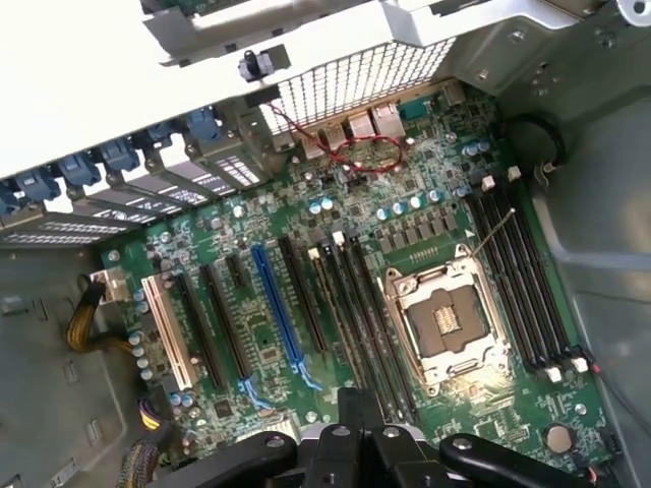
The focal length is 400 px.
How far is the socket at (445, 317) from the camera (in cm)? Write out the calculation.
Physical span: about 8.1 cm
Edge pixels: (428, 269), (466, 371)
Apparent span = sqrt((466 - 428)^2 + (371 - 269)^2) = 109 px
Depth = focal length * physical span / apparent span = 400 * 8.1 / 109 = 29.7 cm
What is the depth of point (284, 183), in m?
0.30
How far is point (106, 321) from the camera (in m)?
0.29
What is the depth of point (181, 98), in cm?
15.1
